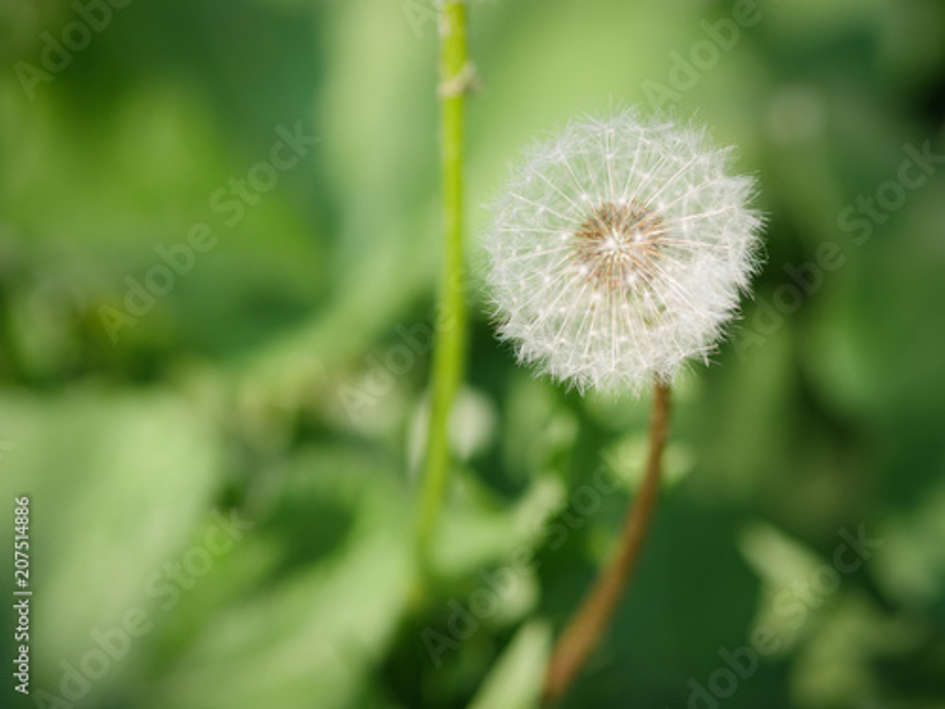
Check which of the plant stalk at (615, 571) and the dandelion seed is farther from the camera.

the plant stalk

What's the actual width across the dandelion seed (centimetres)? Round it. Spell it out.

four centimetres

